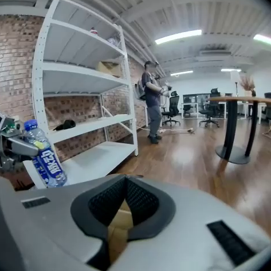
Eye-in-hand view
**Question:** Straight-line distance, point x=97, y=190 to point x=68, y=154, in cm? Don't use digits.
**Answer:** One hundred twenty-two centimetres

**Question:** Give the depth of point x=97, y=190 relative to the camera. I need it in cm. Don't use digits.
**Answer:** Six centimetres

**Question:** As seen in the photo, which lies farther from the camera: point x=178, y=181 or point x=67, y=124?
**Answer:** Point x=178, y=181

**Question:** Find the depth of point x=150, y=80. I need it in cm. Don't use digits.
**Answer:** One hundred thirty-nine centimetres

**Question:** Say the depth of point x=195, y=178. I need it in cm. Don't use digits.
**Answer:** Seventy-two centimetres

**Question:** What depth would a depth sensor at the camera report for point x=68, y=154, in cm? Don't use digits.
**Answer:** Ninety-three centimetres

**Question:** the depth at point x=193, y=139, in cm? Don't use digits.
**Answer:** One hundred fifty-four centimetres

